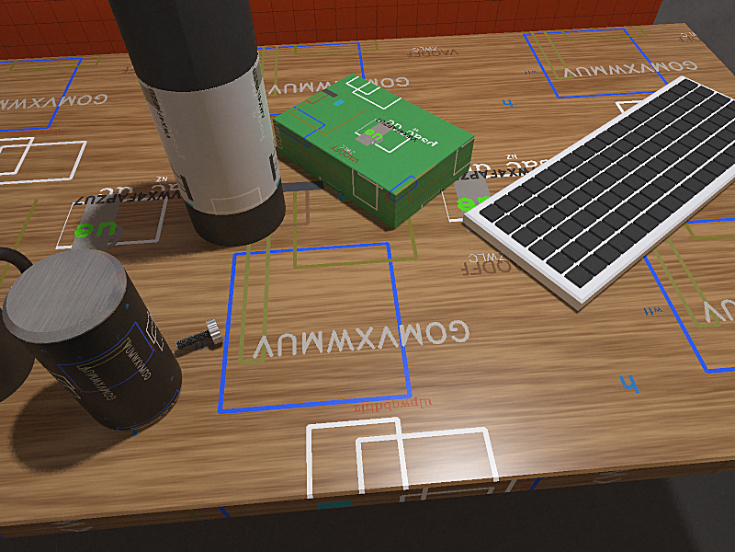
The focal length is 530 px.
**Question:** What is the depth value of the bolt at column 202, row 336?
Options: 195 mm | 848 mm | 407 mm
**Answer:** 407 mm

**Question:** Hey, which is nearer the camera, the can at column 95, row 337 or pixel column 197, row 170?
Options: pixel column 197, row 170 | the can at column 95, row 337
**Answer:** the can at column 95, row 337

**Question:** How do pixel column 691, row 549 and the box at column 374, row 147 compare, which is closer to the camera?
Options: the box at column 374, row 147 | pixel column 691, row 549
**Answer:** the box at column 374, row 147

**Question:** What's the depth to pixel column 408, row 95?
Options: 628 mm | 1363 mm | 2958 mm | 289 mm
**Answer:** 628 mm

